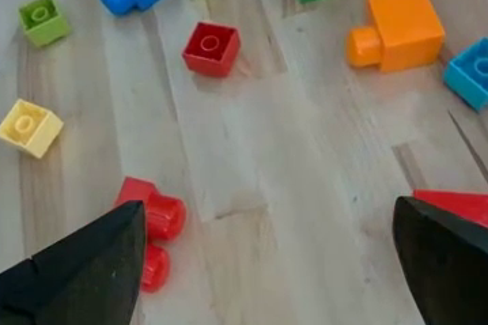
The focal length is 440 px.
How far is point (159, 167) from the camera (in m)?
0.31
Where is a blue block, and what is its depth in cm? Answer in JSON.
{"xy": [483, 71], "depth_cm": 28.0}
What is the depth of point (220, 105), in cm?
32.0
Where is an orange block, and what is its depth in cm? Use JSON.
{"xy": [398, 42], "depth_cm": 28.1}
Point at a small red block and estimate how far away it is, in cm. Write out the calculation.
Pixel: (211, 49)
Endpoints: (203, 74), (219, 25)
Apparent size = sqrt((219 - 203)^2 + (74 - 25)^2) = 52 px
Real size: about 3.8 cm
Distance = focal length * real size / apparent size = 440 * 3.8 / 52 = 32.2 cm
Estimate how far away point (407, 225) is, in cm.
10.0
